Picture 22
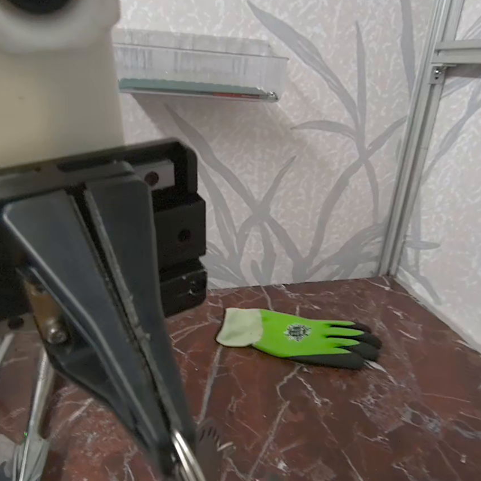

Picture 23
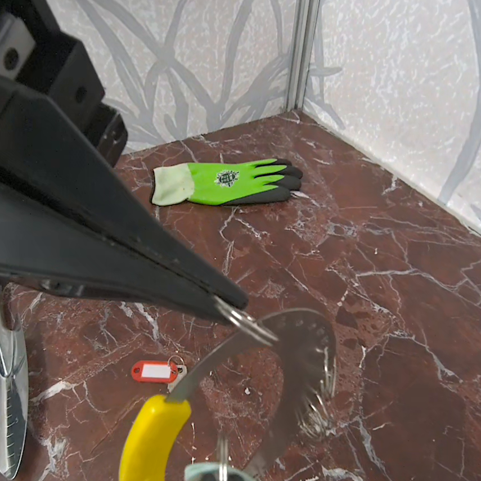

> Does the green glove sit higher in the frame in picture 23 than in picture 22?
yes
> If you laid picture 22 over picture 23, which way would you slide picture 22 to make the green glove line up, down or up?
up
